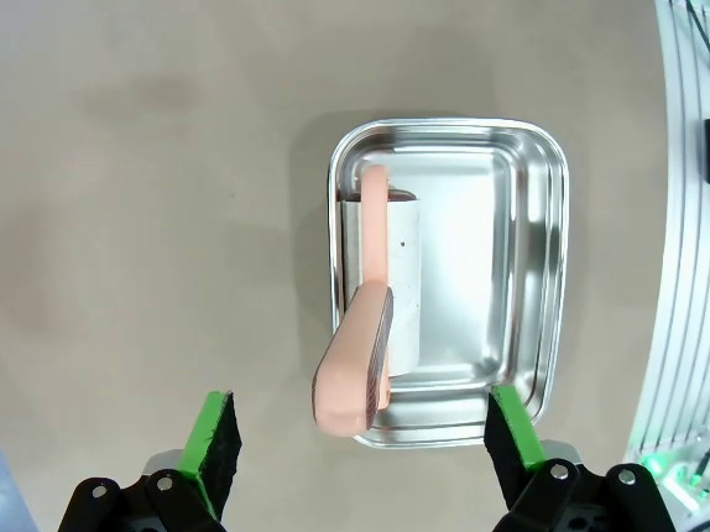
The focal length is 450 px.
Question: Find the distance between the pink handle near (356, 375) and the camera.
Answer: 13.2 cm

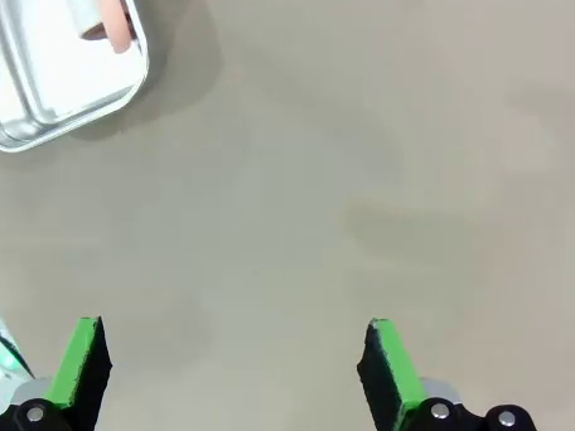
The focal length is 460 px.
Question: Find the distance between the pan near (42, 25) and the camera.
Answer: 27.6 cm

